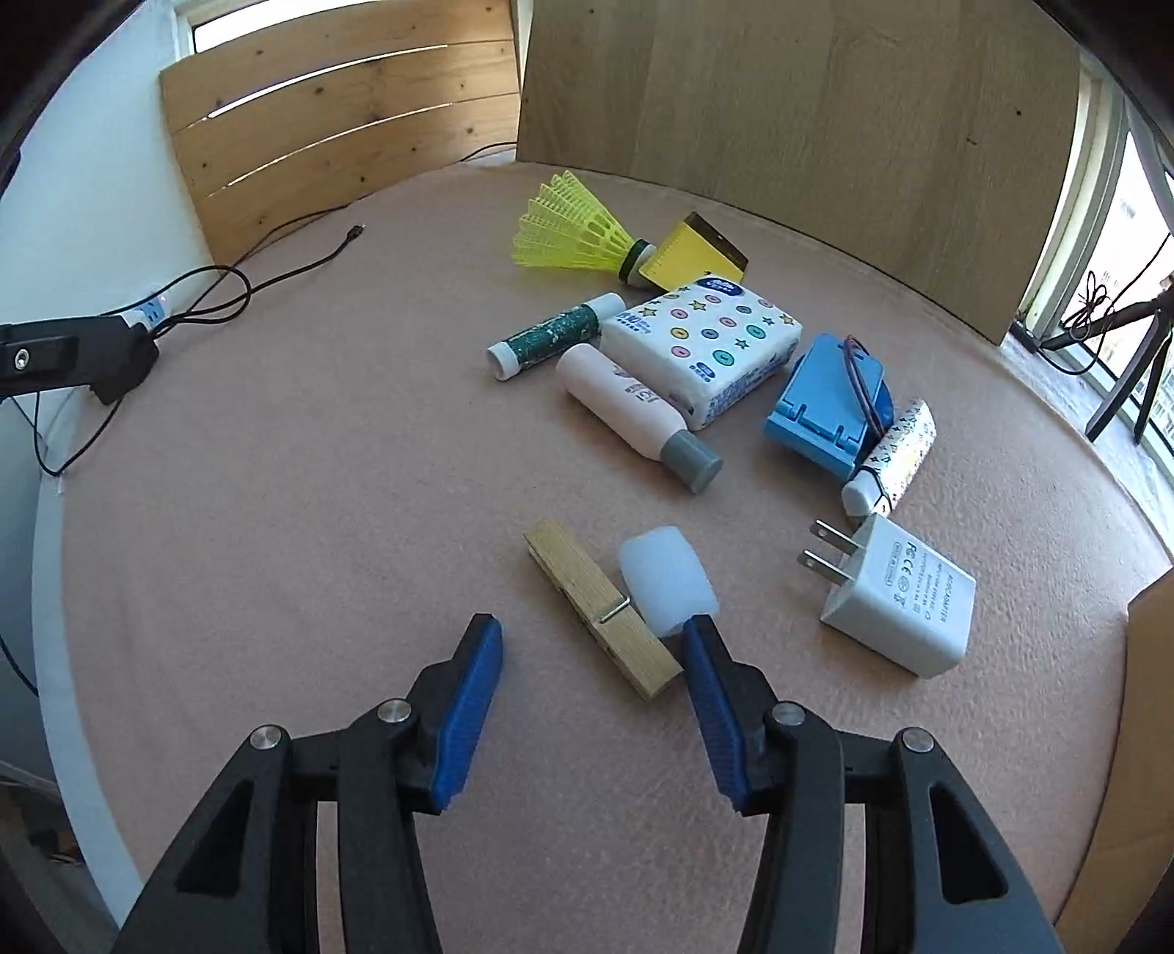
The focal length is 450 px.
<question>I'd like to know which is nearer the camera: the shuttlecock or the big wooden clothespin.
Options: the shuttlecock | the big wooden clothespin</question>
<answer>the big wooden clothespin</answer>
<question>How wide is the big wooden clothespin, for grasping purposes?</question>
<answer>1.3 centimetres</answer>
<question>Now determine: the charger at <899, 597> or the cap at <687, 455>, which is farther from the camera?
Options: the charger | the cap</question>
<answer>the cap</answer>
